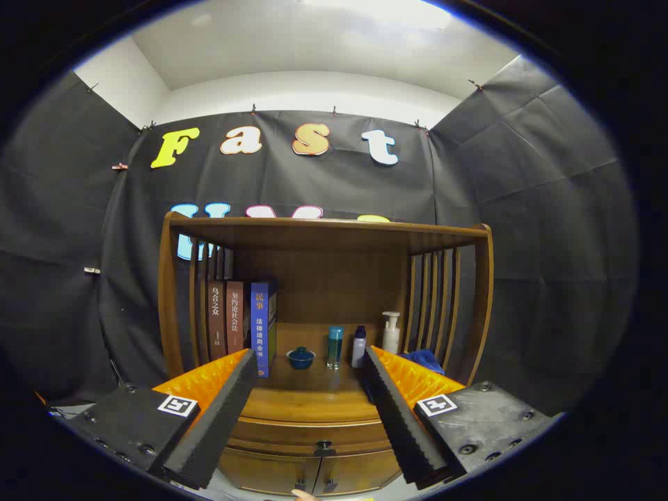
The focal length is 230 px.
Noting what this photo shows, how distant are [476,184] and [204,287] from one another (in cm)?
130.9

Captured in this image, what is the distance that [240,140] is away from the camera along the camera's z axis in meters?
1.155

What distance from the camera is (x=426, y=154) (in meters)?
1.298

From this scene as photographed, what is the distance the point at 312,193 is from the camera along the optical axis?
114.5 cm

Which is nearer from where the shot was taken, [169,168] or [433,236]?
[433,236]

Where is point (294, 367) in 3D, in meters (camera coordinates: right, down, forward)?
(-0.099, 0.360, 0.529)

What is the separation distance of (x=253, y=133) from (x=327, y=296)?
1209 mm

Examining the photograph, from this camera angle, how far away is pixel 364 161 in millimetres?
1219

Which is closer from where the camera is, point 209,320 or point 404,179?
point 209,320

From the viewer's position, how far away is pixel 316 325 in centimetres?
65.9

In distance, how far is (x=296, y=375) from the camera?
1.637ft

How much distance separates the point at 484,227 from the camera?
1.249 feet

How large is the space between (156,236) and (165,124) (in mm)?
1021

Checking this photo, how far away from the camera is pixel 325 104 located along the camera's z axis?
131.3 cm

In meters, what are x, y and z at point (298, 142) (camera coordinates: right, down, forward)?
(-0.195, -0.737, 1.197)

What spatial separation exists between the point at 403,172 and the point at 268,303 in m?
1.146
